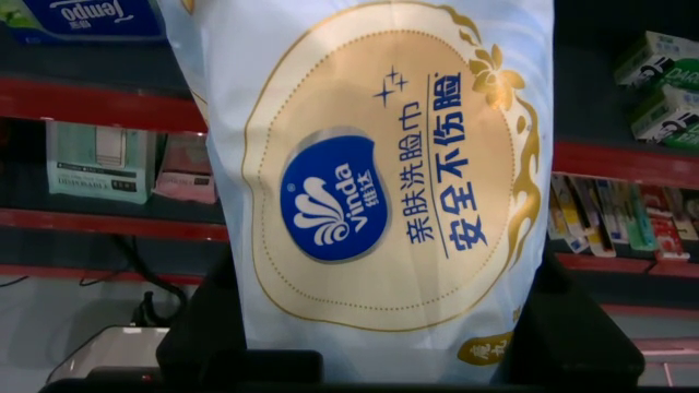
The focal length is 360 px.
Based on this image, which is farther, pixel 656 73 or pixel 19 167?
pixel 19 167

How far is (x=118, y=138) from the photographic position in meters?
0.67

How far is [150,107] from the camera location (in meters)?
0.34

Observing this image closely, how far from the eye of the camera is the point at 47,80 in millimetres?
321

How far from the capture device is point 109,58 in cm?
33.3

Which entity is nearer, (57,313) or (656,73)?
(656,73)

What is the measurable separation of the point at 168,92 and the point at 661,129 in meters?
0.51

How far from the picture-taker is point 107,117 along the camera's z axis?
0.35 metres

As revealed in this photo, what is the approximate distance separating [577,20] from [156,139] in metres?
0.72

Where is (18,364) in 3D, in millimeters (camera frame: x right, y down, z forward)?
(-891, 451, 976)

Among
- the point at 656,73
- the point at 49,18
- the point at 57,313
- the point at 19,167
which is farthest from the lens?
the point at 57,313

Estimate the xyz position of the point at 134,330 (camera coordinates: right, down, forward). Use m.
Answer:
(-0.588, 0.368, 0.992)

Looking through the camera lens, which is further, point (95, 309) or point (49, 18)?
point (95, 309)

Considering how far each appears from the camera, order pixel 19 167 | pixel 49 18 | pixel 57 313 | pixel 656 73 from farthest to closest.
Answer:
pixel 57 313 > pixel 19 167 > pixel 656 73 > pixel 49 18

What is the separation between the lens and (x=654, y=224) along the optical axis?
834 mm

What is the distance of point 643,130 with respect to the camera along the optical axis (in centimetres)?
38.7

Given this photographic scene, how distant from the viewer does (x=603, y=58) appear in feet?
1.42

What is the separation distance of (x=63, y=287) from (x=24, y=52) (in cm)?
96.8

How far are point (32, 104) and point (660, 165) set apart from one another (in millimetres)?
658

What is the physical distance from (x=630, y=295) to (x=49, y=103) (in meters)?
1.47

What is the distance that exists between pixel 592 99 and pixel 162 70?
1.524 feet

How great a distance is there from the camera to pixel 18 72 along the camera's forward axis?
0.32 m

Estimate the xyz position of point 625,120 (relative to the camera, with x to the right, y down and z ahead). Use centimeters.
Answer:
(32.0, -8.9, 40.3)
